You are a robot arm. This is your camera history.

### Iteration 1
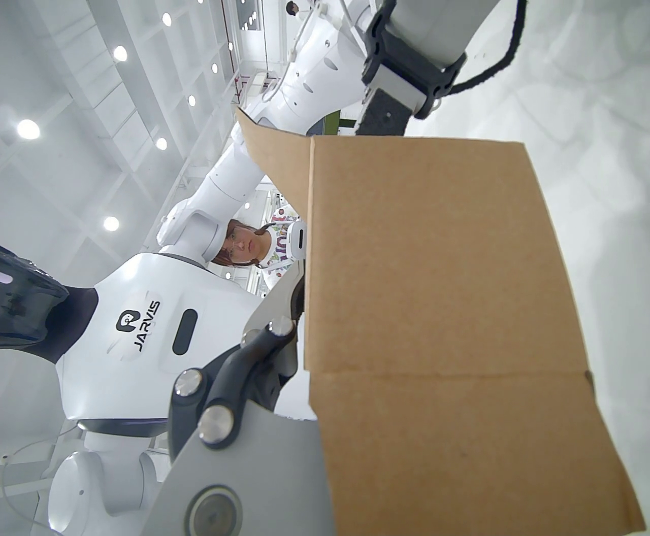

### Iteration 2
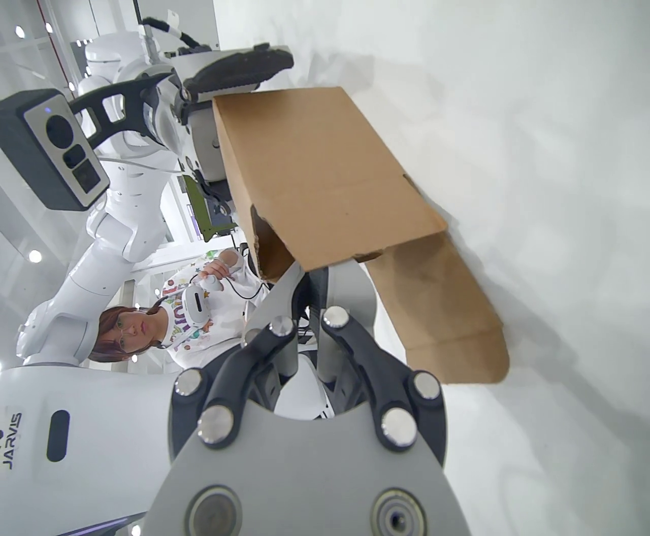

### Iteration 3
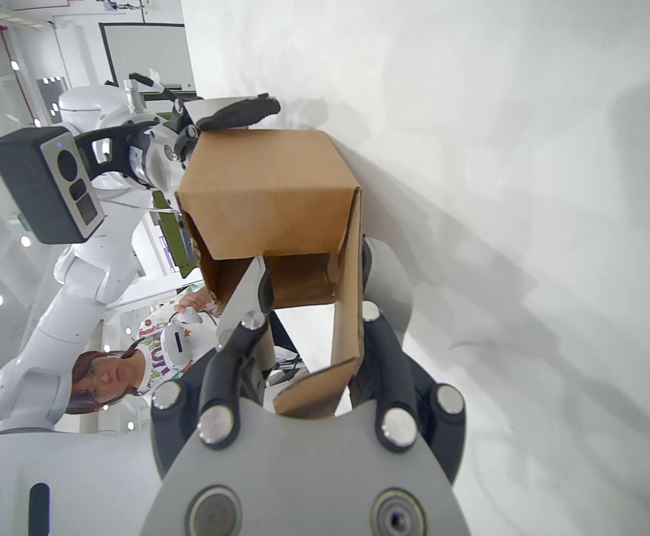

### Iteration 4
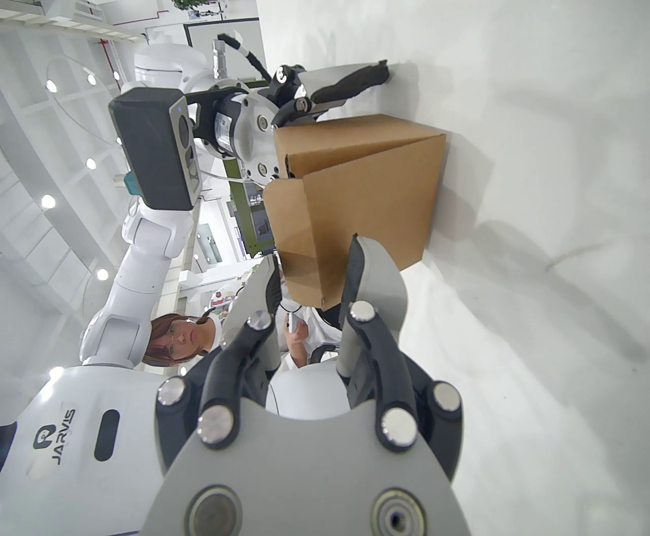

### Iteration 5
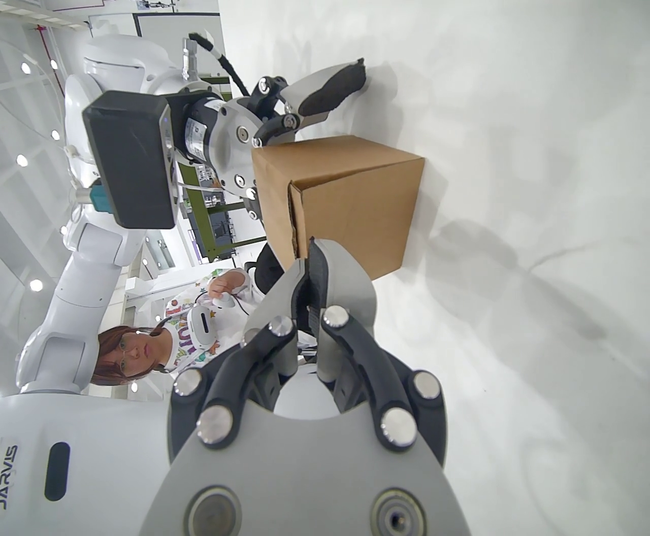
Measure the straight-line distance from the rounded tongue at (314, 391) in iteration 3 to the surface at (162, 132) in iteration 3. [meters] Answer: About 0.21 meters
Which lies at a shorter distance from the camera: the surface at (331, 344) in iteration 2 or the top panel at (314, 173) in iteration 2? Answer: The surface at (331, 344) in iteration 2
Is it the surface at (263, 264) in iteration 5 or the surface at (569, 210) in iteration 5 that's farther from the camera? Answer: The surface at (263, 264) in iteration 5
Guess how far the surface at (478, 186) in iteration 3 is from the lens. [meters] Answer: About 0.09 meters
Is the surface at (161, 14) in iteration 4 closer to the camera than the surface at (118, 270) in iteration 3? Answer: No
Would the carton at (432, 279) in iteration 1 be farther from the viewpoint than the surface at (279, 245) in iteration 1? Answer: No
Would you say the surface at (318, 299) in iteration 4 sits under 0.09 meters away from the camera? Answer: No
